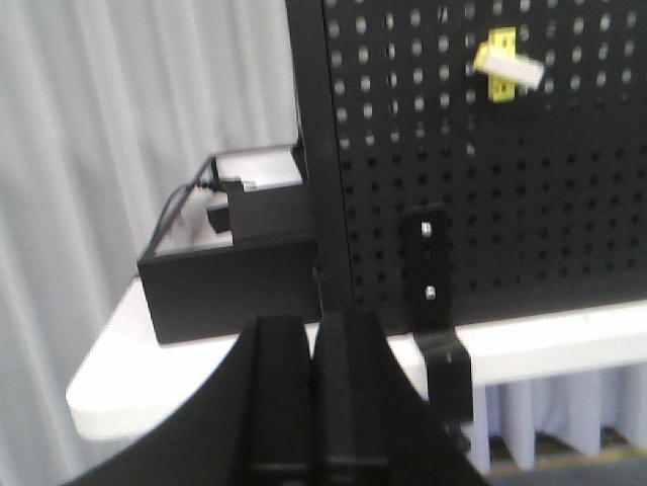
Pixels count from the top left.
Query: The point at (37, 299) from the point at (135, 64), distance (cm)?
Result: My estimate is 56.8 centimetres.
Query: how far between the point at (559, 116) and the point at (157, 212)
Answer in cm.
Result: Close to 90.2 centimetres.
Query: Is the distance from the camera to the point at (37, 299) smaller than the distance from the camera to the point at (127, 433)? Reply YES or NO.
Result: NO
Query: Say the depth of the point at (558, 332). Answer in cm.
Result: The camera is 34.8 centimetres from the point at (558, 332).
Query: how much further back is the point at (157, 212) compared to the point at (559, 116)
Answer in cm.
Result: 75.8 centimetres farther.
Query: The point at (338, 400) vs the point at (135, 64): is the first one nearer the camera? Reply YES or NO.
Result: YES
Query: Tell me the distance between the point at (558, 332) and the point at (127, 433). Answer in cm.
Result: That's roughly 30.2 centimetres.
